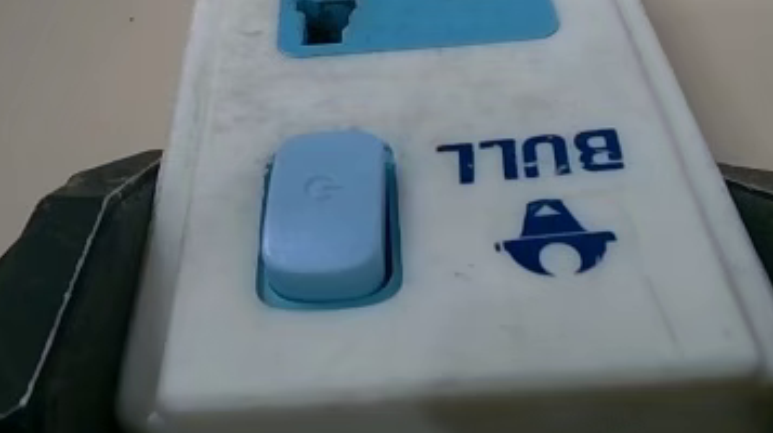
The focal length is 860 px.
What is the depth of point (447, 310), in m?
0.068
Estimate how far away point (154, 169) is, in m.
0.085
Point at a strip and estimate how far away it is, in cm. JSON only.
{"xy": [418, 14], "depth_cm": 9.8}
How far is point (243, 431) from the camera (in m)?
0.065
